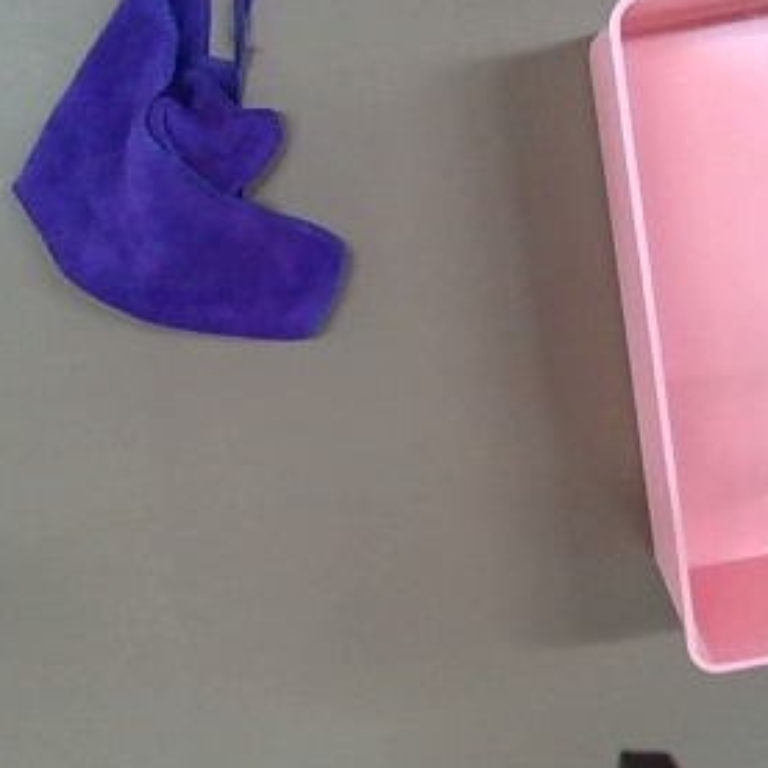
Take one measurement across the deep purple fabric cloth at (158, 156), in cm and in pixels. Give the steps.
True span ~ 16.9 cm
Edge pixels: (112, 18), (218, 332)
Span in pixels = sqrt((218 - 112)**2 + (332 - 18)**2) = 331 px
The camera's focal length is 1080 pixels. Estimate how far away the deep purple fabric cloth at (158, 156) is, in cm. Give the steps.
Depth = focal length * true span / span in pixels = 1080 * 16.9 / 331 = 55.1 cm
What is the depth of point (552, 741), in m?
0.64
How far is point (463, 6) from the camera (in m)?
0.55
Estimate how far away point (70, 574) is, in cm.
61.8
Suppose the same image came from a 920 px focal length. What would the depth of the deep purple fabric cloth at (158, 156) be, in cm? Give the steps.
Depth = focal length * true span / span in pixels = 920 * 16.9 / 331 = 47.0 cm
